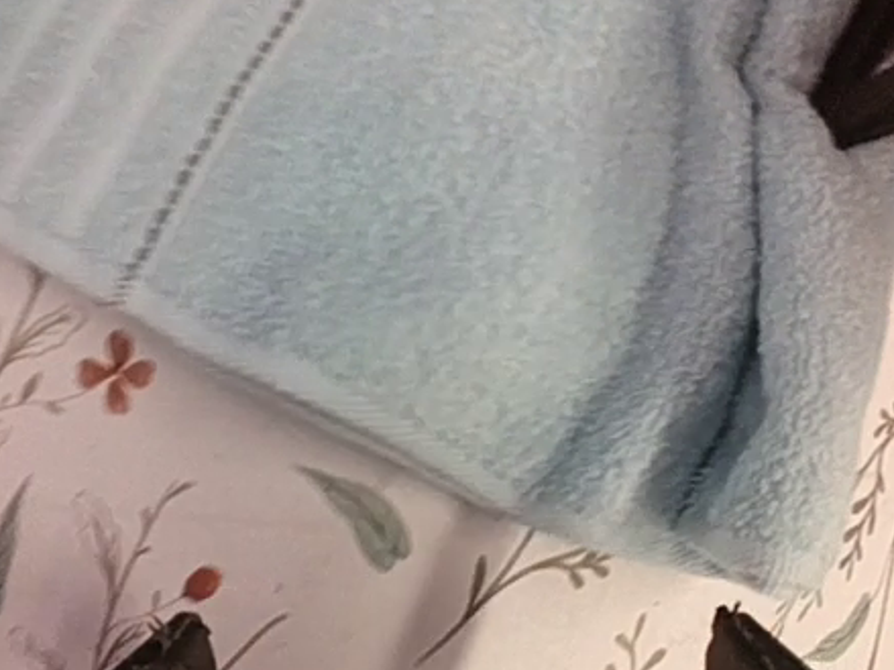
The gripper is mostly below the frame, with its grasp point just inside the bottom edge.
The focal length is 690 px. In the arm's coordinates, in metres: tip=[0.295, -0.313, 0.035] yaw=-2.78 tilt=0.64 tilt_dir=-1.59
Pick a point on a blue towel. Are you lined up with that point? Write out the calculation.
Blue towel: pixel (422, 119)
Going straight down, the gripper lands at: (418, 597)
Gap right in the image ≈ 0.000 m
Gap up in the image ≈ 0.093 m
Image right, in the arm's axes = (cos(yaw), sin(yaw)) = (cos(-2.78), sin(-2.78)) = (-0.935, -0.354)
Image up, in the arm's axes = (-sin(yaw), cos(yaw)) = (0.354, -0.935)
Move = gap right × image right + gap up × image up = 0.000 × (-0.935, -0.354) + 0.093 × (0.354, -0.935) = (0.033, -0.087) m
Goal = tip + move = (0.295, -0.313) + (0.033, -0.087) = (0.328, -0.400) m
Length of the move = √(0.033² + (-0.087)²) = 0.093 m
Lined up (within 0.02 m)? 0.093 ≥ 0.02, so no
